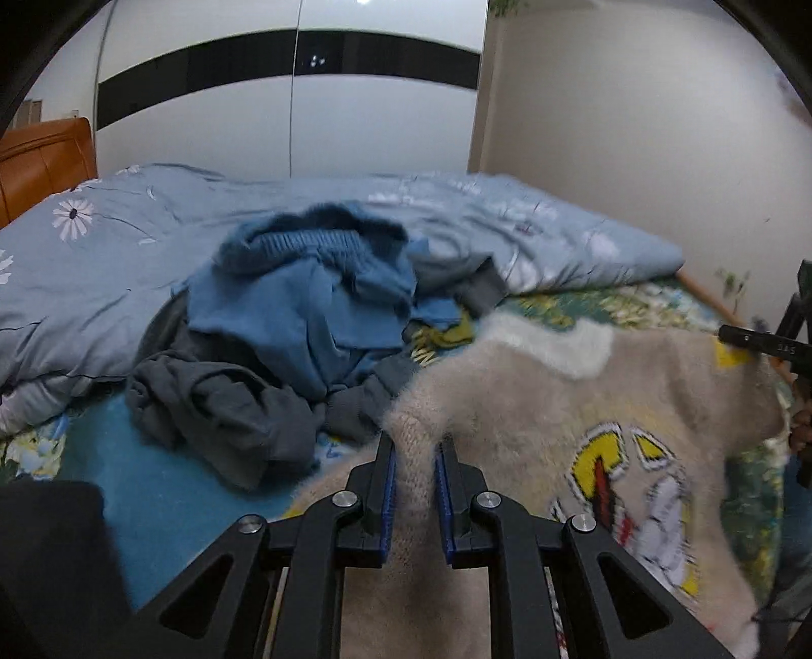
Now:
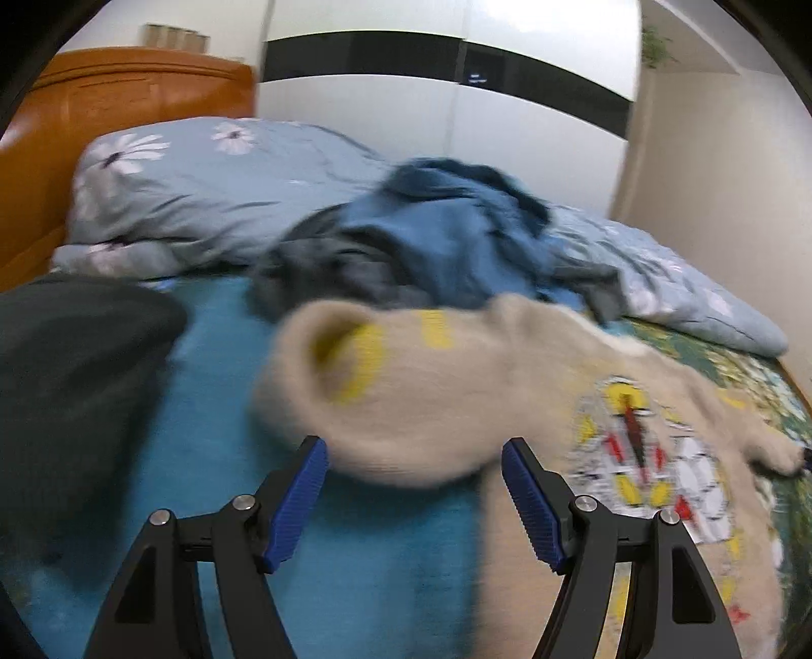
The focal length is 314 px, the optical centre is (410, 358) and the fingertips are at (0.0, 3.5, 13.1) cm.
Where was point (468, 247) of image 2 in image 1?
[324, 314]
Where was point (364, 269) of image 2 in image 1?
[227, 398]
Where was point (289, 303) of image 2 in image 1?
[175, 429]
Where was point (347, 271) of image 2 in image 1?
[213, 404]
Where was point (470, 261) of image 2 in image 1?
[330, 328]
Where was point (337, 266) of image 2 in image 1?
[201, 398]
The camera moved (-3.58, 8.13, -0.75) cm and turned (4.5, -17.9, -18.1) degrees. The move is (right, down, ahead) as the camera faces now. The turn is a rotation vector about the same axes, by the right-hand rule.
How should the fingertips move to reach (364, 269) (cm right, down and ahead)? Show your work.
Match in image 1: (227, 398)
Lens distortion: large, but it mostly cancels out here
Corrected for the turn = (227, 398) rotated by (-4.5, 17.9, 18.1) degrees = (333, 379)
Disparity in y = 379 − 269 = 110 px
Pixels from centre = 379 − 358 = 21 px
Depth = (focal length × move down − pixels from centre × move ahead) ÷ disparity = (314 × 8.13 − 21 × (-0.75)) ÷ 110 = (2552.82 − (-15.75)) ÷ 110 = 2568.57 ÷ 110 = 23.4 cm
Right of the camera ≈ -3.5 cm
Down from the camera ≈ -6.8 cm
From the fingertips = (right, down, depth) − fingertips = (-3.5, -6.8, 23.4) − (0.0, 3.5, 13.1) = (-3.5, -10.3, 10.3) cm
Would closing now pinch that exact spot? no
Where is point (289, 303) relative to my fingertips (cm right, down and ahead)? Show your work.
Match in image 1: (175, 429)
Lens distortion: large, but it mostly cancels out here
Corrected for the turn = (175, 429) rotated by (-4.5, 17.9, 18.1) degrees = (288, 390)
Disparity in y = 390 − 303 = 87 px
Pixels from centre = 390 − 358 = 32 px
Depth = (focal length × move down − pixels from centre × move ahead) ÷ disparity = (314 × 8.13 − 32 × (-0.75)) ÷ 87 = (2552.82 − (-24)) ÷ 87 = 2576.82 ÷ 87 = 29.6 cm
Right of the camera ≈ -12.1 cm
Down from the camera ≈ -5.5 cm
From the fingertips = (right, down, depth) − fingertips = (-12.1, -5.5, 29.6) − (0.0, 3.5, 13.1) = (-12.1, -9.0, 16.5) cm
Would closing now pinch that exact spot? no
